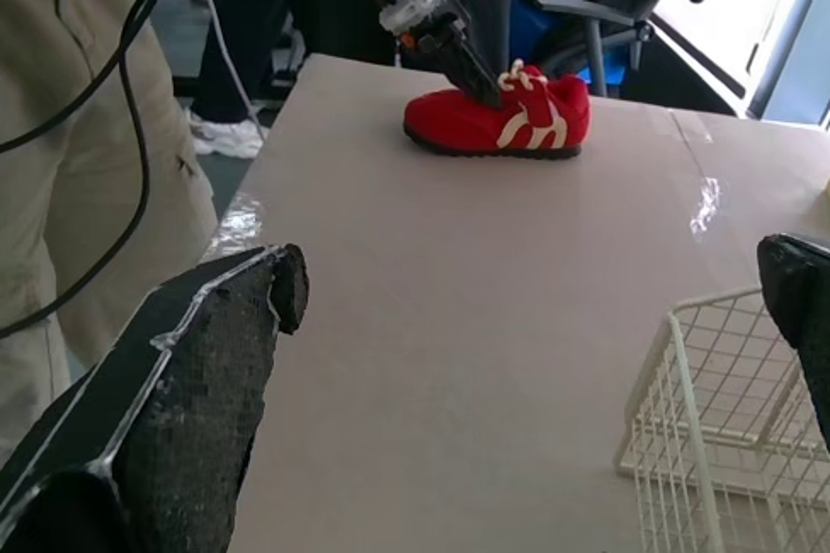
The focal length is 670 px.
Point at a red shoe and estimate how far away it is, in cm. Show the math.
Pixel: (543, 119)
Edges: (407, 109), (589, 109)
Size in the image = 589 - 407 = 182 px
Real size ≈ 16.5 cm
Distance = focal length * real size / size in the image = 670 * 16.5 / 182 = 60.7 cm
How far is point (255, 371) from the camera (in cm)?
8.8
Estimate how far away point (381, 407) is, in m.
0.366
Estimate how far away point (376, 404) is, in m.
0.368
